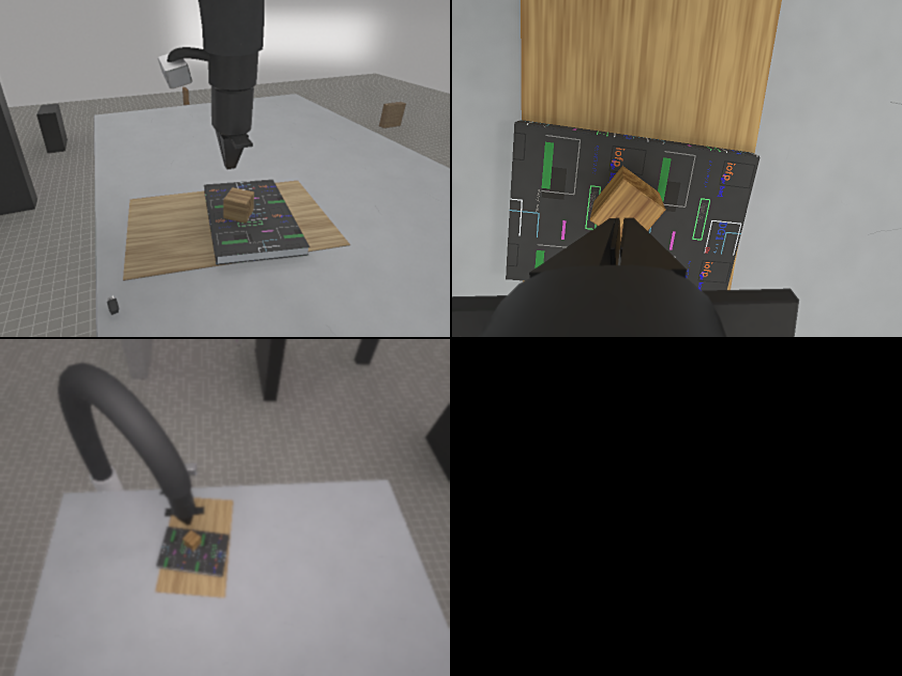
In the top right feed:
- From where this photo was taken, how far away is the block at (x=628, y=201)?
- 20.4cm
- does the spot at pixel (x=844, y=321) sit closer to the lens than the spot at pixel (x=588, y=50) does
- No
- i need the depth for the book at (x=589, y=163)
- 23.0cm
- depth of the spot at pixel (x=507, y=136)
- 22.8cm
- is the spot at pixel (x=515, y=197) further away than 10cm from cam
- Yes
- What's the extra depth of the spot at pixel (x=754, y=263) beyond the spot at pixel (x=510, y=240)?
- 7.6cm
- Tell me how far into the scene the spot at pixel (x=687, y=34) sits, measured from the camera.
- 23.5cm
